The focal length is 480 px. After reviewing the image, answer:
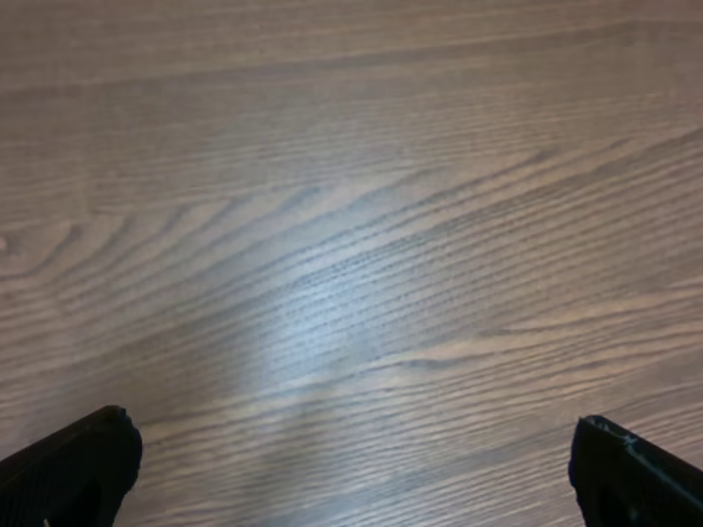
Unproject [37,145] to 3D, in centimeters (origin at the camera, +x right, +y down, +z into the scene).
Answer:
(-19.0, -7.1, 28.6)

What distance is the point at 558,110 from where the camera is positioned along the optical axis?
14.47 inches

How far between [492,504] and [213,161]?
0.282 metres

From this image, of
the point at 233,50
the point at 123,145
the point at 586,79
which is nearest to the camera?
the point at 123,145

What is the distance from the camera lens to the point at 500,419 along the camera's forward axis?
31.1 cm

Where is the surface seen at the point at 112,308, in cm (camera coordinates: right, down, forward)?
(-14.0, 2.6, 27.7)

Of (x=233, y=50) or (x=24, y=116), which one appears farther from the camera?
(x=233, y=50)

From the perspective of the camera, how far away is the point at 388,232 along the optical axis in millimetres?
320

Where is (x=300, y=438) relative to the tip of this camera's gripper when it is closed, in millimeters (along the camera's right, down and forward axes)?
(-30, 71, 189)

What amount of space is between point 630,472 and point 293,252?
0.247 m

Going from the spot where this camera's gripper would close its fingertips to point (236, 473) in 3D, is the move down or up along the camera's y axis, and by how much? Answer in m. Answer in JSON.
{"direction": "down", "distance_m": 0.087}

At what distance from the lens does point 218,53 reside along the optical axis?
0.320 m

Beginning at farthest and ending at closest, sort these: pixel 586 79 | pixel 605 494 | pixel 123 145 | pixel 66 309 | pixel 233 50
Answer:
pixel 586 79
pixel 233 50
pixel 123 145
pixel 66 309
pixel 605 494

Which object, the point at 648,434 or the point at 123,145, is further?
the point at 648,434

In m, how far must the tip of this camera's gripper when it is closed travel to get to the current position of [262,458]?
0.206

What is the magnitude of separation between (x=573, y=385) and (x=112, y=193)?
0.327 m

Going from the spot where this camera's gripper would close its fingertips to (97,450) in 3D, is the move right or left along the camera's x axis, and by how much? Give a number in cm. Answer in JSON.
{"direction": "left", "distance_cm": 4.4}

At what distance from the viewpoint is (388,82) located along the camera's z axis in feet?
1.122

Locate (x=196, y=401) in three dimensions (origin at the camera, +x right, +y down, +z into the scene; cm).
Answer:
(-9.0, 8.0, 27.6)

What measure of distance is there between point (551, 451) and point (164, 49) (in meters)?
0.370

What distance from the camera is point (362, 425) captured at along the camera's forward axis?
0.293 metres

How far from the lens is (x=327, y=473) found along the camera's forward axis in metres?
0.283

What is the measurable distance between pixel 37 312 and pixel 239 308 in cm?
11.2

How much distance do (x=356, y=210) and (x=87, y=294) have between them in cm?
17.1

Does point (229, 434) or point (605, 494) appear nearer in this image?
point (605, 494)

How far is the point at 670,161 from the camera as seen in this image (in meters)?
0.381

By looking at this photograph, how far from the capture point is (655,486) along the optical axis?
0.229 feet
